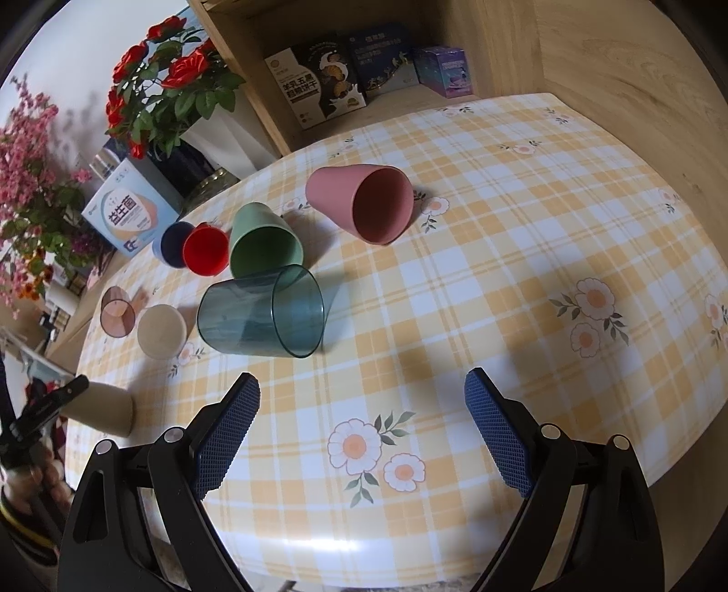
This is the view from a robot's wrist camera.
How far is the spot at 549,469 from where the picture was taken in millimeters?
Answer: 52
distance camera the spot at 466,194
Answer in millimeters.
Answer: 263
So which is further, the spot at 529,138 or the spot at 353,285?
Answer: spot at 529,138
In this picture, how far from the camera is the spot at 385,276 in millimeters?
Answer: 241
What distance separates the spot at 189,380 from the camera in millimeters?
Answer: 257
depth from camera for the spot at 312,292
Answer in millimeters.
Answer: 226
